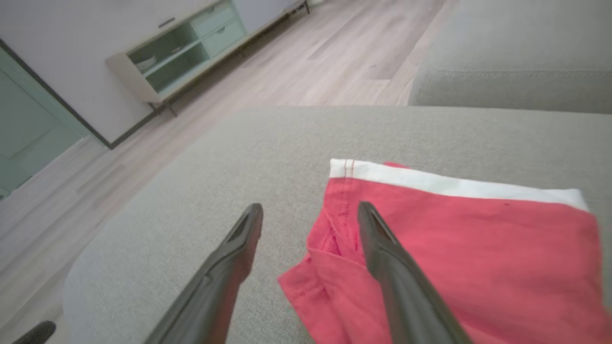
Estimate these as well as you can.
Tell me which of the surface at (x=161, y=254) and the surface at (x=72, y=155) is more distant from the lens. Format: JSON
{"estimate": "surface at (x=72, y=155)"}
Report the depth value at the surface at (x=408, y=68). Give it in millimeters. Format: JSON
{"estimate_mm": 1123}
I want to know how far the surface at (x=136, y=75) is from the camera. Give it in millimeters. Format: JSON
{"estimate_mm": 1621}
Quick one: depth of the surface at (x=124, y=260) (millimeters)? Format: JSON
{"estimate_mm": 312}
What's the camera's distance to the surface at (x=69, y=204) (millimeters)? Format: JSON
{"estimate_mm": 1454}
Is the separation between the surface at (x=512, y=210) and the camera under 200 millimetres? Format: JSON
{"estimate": true}
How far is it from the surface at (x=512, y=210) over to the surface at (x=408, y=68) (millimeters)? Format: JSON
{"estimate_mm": 1226}
